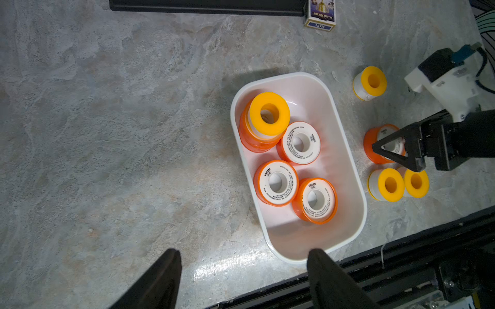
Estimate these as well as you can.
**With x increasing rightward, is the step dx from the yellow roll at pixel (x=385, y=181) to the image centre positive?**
no

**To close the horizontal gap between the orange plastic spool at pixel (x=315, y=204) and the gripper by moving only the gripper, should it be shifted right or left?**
right

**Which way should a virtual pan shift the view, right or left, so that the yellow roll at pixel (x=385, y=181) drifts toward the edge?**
left

